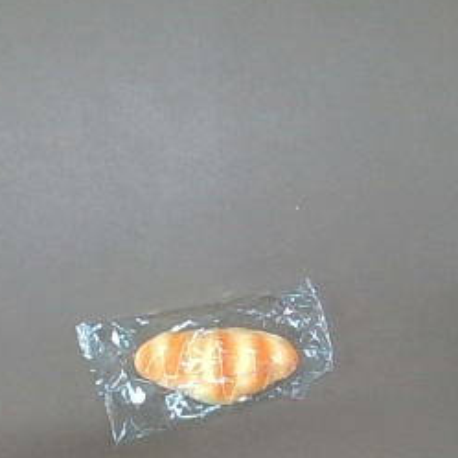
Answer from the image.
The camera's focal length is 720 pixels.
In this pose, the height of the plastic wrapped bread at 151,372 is 20 millimeters.
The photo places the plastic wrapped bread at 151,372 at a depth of 593 millimeters.
